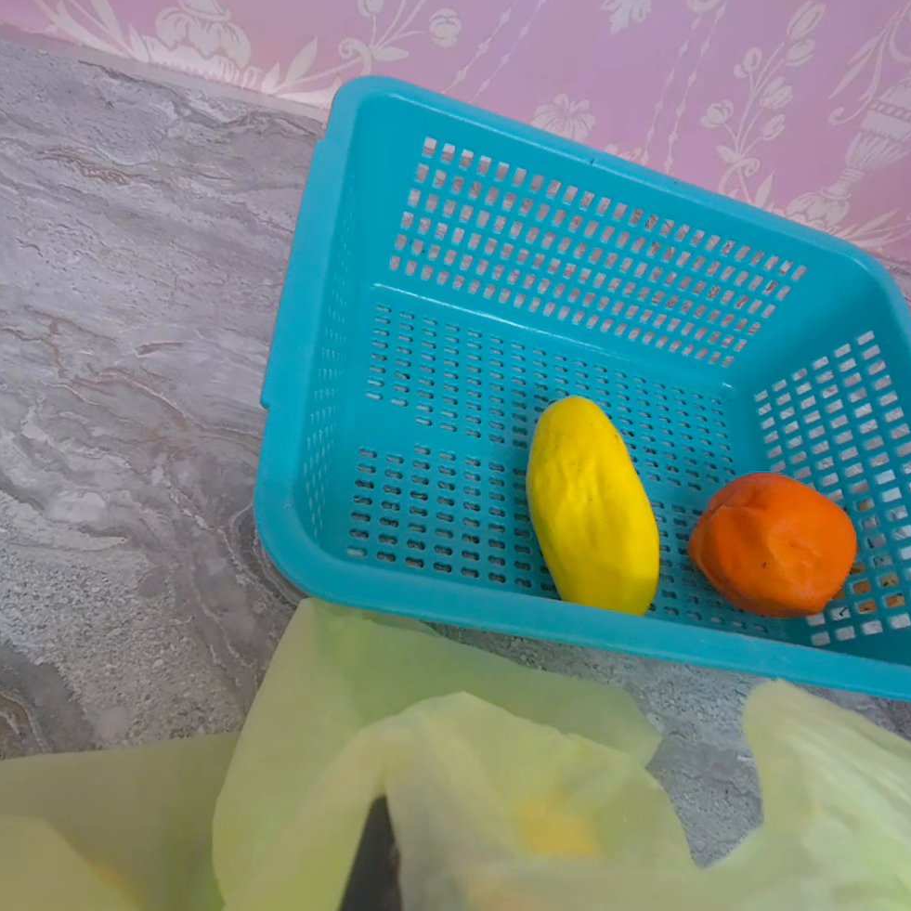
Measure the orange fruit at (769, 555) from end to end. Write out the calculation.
True size: about 6.8 cm
Edge pixels: (742, 607), (806, 486)
Size in pixels = sqrt((806 - 742)^2 + (607 - 486)^2) = 137 px
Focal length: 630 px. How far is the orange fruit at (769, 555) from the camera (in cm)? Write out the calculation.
Distance = focal length * true size / size in pixels = 630 * 6.8 / 137 = 31.3 cm
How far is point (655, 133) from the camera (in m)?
0.519
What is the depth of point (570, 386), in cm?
41.0
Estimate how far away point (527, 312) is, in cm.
41.5
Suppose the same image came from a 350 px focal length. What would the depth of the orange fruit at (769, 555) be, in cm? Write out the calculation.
Distance = focal length * true size / size in pixels = 350 * 6.8 / 137 = 17.4 cm
